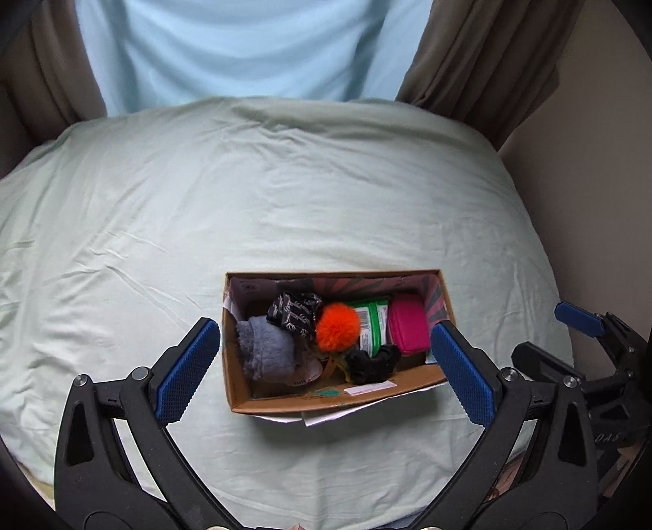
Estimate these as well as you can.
the spot at (383,367) vs the spot at (433,189) closest: The spot at (383,367).
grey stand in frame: Nope.
orange pompom (x, y): (338,326)
pixel of the pink pouch: (408,323)
